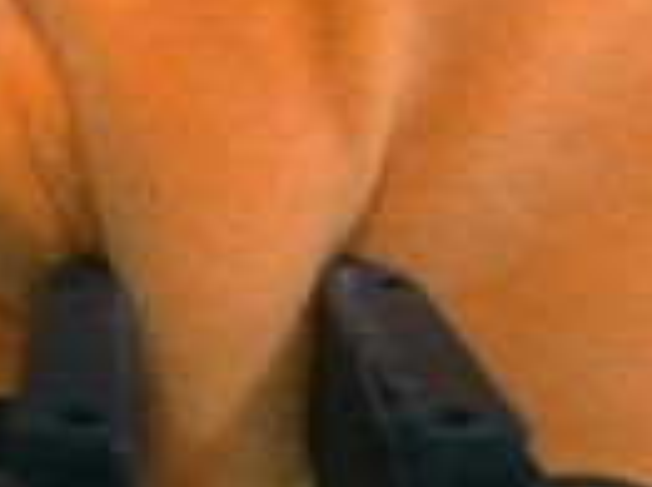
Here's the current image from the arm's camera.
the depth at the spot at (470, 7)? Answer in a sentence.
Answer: I'd estimate 4.6 inches.
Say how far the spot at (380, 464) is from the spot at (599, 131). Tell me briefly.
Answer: About 2.0 inches apart.
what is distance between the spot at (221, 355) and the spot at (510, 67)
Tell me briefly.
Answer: 1.7 inches
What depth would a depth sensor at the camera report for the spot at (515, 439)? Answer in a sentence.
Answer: It's roughly 3.0 inches from the lens.
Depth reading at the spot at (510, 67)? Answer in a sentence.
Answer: It's about 4.5 inches away.
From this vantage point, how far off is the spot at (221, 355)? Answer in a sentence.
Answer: It's 3.7 inches away.
